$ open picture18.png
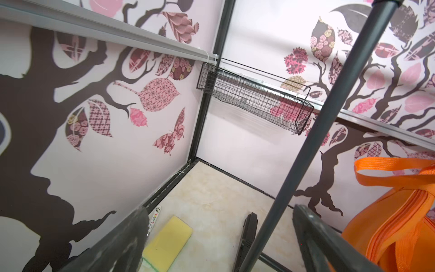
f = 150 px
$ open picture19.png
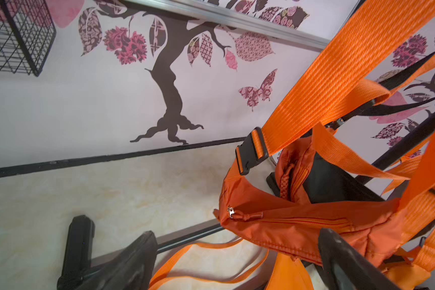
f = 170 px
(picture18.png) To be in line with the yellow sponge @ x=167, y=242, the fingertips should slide 132 mm left.
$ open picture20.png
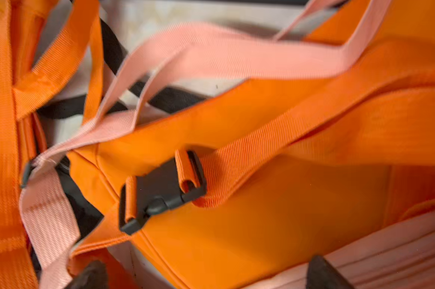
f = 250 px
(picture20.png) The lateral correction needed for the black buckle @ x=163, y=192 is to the left.
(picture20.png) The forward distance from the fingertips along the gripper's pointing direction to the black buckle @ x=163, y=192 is 72 mm.
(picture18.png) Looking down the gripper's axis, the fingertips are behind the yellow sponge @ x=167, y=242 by 164 mm.
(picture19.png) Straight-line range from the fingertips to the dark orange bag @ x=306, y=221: 179 mm.
